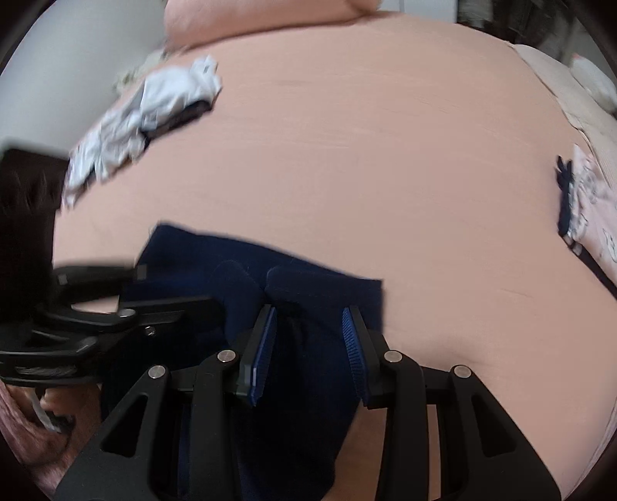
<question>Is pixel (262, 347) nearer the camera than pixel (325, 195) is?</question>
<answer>Yep.</answer>
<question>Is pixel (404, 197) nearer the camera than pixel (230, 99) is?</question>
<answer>Yep.</answer>
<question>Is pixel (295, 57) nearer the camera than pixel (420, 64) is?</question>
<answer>Nope.</answer>
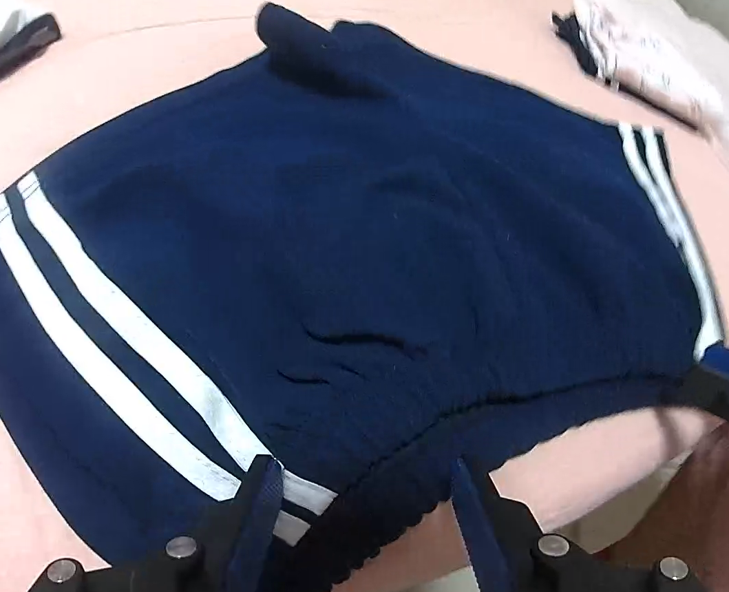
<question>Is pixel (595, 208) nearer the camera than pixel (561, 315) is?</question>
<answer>Nope.</answer>
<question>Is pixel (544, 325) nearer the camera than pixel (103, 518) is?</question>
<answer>Nope.</answer>
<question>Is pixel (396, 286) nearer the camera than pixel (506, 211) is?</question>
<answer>Yep.</answer>
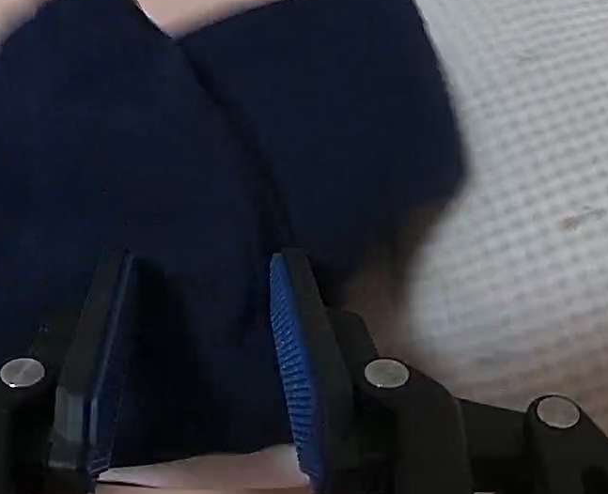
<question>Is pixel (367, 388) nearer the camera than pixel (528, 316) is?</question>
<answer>Yep.</answer>
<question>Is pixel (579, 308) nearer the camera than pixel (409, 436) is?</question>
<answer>Nope.</answer>
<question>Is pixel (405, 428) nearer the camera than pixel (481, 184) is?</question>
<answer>Yep.</answer>
